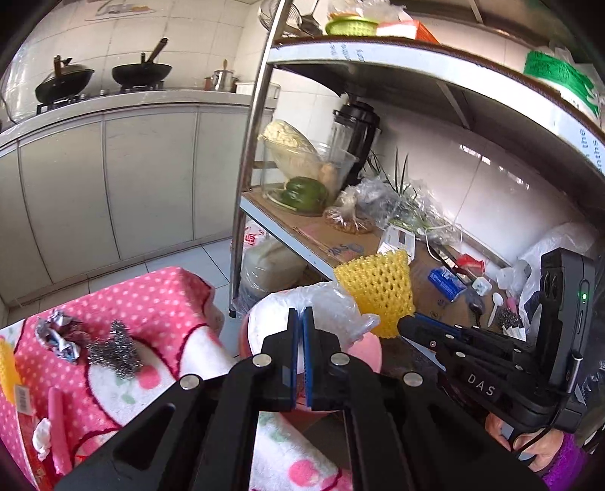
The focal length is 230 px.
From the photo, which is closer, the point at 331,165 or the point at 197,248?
the point at 331,165

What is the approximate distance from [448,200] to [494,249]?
7.84 inches

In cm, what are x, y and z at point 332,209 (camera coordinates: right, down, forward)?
(6.8, -10.2, 48.8)

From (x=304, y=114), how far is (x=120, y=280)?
1.100 m

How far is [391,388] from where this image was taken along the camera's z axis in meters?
0.068

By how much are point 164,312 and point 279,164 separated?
1.383 ft

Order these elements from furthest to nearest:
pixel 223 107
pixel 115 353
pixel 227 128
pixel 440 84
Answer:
pixel 227 128 → pixel 223 107 → pixel 440 84 → pixel 115 353

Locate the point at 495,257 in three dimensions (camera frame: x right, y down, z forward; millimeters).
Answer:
(541, 1, 476)

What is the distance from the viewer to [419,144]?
570 mm

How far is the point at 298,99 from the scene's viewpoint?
0.846 metres

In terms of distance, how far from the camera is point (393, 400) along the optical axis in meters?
0.064

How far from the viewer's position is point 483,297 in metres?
0.410

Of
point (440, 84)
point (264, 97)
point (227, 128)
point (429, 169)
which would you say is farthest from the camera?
point (227, 128)

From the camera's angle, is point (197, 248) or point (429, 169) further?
point (197, 248)

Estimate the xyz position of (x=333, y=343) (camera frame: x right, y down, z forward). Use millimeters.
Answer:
(14, 36, 92)

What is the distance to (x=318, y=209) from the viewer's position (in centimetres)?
52.3

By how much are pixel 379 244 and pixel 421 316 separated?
0.299 metres

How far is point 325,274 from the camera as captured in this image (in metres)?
0.440

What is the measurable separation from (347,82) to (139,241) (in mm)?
1049

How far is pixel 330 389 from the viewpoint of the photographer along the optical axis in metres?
0.068

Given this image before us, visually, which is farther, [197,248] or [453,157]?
[197,248]

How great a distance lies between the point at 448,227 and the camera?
0.546 m

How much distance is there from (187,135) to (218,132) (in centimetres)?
14.2
